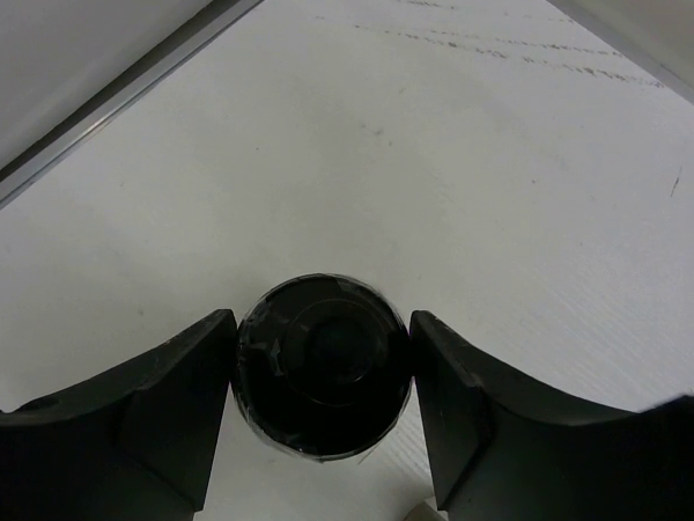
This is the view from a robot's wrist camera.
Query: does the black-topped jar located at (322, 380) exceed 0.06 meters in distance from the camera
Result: Yes.
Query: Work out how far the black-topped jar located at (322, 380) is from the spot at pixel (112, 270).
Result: 0.176 meters.
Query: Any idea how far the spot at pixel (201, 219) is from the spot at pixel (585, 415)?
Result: 0.234 meters.
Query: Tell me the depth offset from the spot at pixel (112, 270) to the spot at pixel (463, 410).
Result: -0.159 meters.
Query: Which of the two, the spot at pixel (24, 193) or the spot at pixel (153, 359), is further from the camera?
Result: The spot at pixel (24, 193).
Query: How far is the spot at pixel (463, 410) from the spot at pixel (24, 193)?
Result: 0.276 meters.
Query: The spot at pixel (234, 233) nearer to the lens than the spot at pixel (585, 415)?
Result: No.
